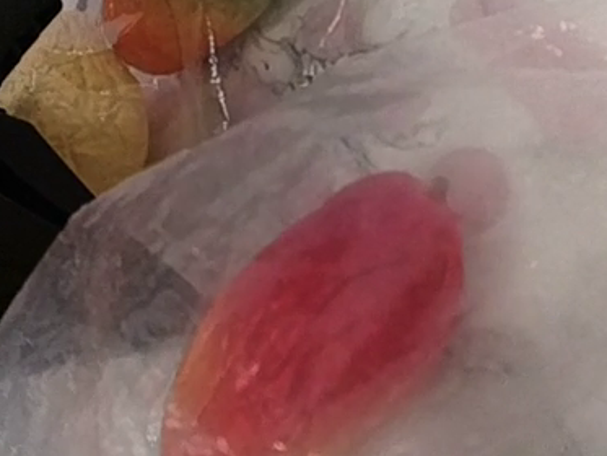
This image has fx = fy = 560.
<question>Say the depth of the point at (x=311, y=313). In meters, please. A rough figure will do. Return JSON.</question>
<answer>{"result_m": 0.12}</answer>
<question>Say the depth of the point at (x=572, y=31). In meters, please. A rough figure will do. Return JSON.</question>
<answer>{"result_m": 0.14}</answer>
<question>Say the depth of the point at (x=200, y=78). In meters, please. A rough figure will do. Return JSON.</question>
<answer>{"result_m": 0.22}</answer>
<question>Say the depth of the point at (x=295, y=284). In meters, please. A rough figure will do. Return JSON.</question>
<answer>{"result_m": 0.13}</answer>
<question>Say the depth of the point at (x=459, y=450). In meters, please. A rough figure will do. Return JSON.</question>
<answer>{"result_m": 0.13}</answer>
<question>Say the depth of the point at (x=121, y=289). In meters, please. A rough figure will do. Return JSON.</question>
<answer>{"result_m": 0.14}</answer>
